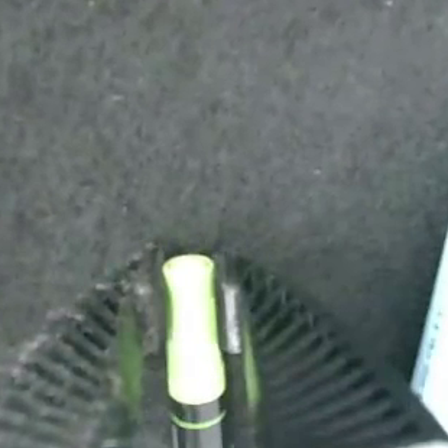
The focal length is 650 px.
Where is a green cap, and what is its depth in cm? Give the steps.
Pixel: (192, 351)
Edges: (190, 254), (197, 403)
Size in pixels = sqrt((197 - 190)^2 + (403 - 254)^2) = 149 px
True size ≈ 2.9 cm
Depth = focal length * true size / size in pixels = 650 * 2.9 / 149 = 12.7 cm
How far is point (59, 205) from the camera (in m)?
0.118
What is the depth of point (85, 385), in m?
0.097
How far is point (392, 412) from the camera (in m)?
0.092
